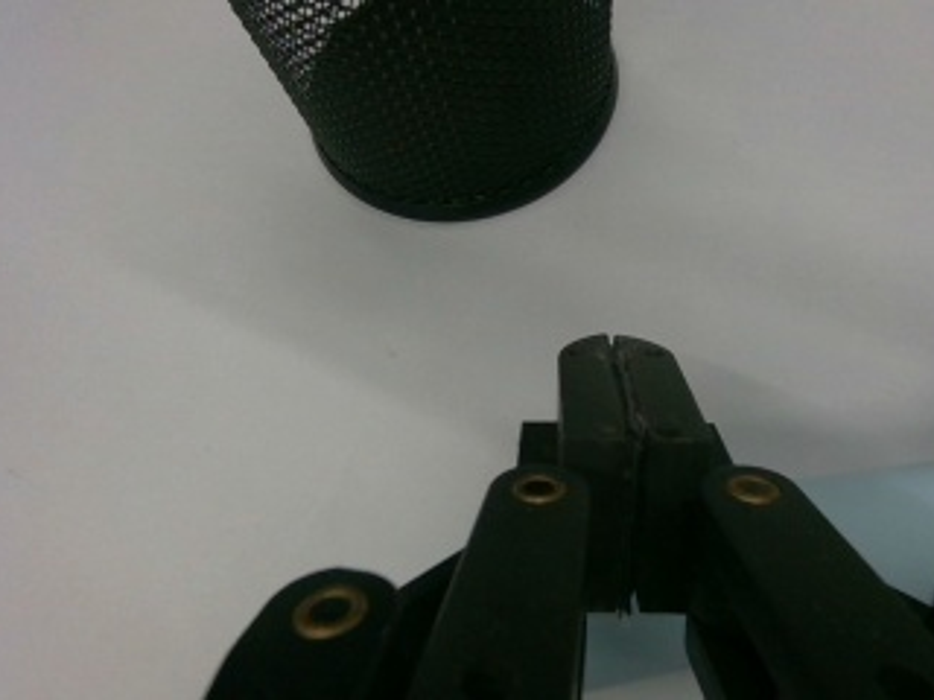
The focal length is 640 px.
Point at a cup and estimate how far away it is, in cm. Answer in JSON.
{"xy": [450, 100], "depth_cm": 12.5}
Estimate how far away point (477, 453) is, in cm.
13.5
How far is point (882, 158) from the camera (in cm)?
15.2
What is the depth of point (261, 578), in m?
0.13
